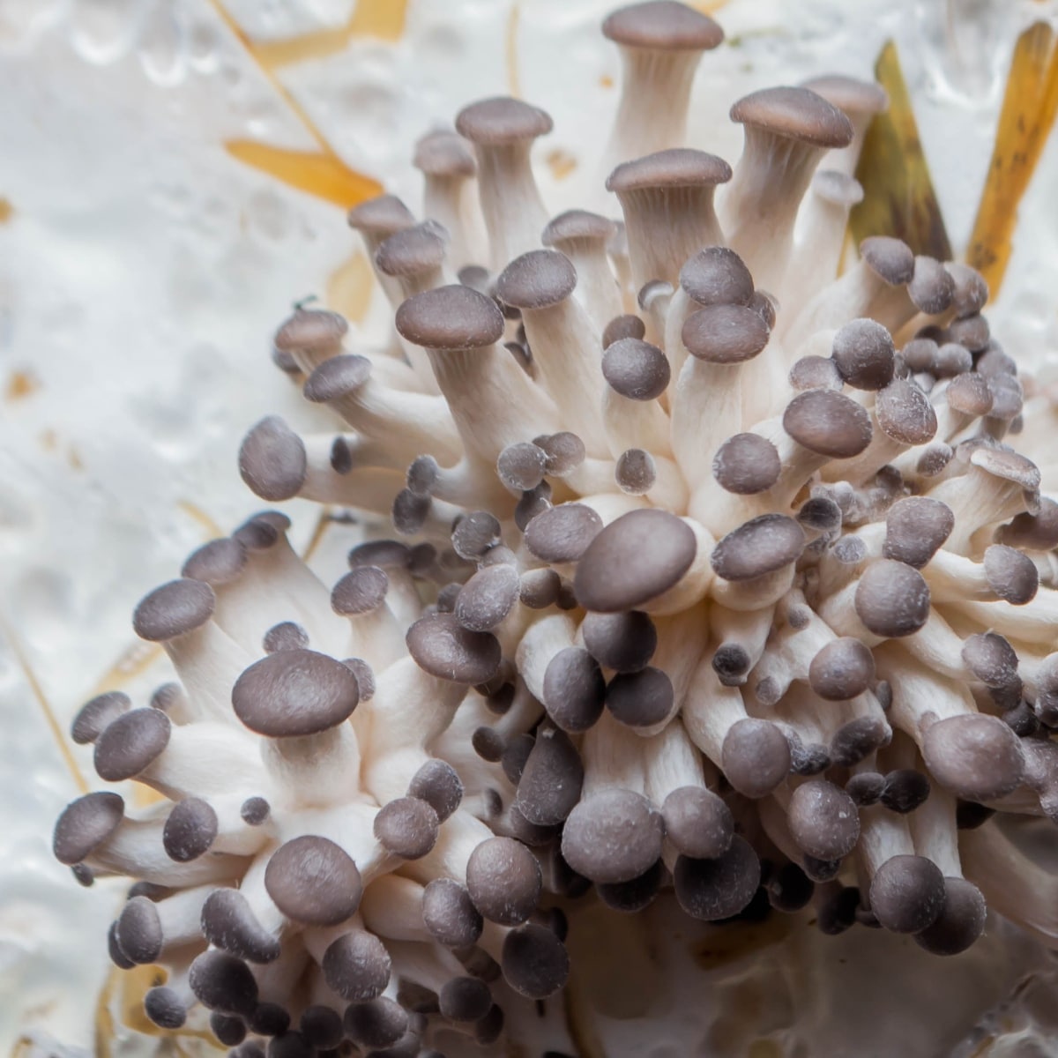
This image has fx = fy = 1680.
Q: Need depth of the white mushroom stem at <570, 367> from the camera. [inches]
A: 8.7
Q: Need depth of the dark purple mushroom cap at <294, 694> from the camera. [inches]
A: 7.9
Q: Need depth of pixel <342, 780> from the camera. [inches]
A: 8.4
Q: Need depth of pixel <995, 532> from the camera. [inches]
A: 8.7
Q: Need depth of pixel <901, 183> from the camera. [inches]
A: 10.6
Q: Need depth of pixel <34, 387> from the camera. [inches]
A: 10.9
